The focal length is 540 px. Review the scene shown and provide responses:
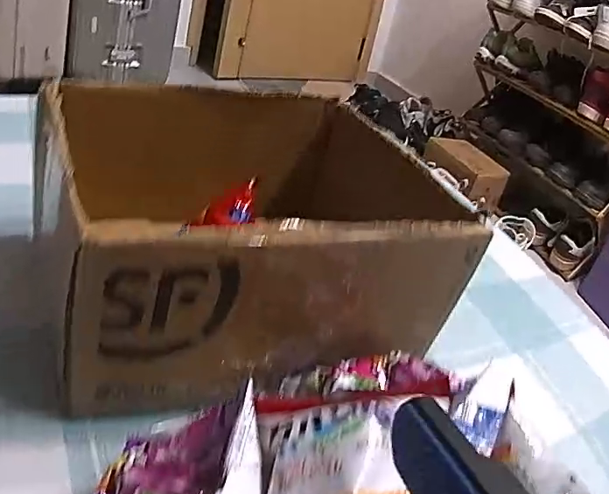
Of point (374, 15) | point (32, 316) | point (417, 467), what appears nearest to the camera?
point (417, 467)

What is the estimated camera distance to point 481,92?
9.411ft

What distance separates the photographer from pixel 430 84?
10.572 ft

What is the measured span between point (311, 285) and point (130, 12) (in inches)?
93.89

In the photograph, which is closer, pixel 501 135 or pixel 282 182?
pixel 282 182

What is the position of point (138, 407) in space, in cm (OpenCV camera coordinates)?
(-9.7, 9.9, 30.8)

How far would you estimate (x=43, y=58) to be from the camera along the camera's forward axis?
84.03 inches

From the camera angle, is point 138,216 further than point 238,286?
Yes

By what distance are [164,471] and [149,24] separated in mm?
2497

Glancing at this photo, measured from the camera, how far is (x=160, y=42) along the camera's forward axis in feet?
7.95

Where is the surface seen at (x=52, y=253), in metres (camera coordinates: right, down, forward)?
(-0.150, 0.004, 0.299)

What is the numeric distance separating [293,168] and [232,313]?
23.9 cm

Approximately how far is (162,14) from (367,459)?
2.53 metres

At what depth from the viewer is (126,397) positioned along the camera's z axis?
297 mm

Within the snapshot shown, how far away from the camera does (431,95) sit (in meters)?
3.23

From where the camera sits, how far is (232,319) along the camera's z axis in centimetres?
29.0

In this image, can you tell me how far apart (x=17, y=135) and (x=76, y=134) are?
24.3cm

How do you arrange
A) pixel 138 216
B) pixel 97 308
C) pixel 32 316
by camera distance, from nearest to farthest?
1. pixel 97 308
2. pixel 32 316
3. pixel 138 216

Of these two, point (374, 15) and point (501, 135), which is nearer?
point (501, 135)

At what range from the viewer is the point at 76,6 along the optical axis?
2114 mm

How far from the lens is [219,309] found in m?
0.28

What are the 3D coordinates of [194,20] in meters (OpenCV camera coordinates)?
(-0.609, -1.365, 3.008)

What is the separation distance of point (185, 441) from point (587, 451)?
36.2 cm
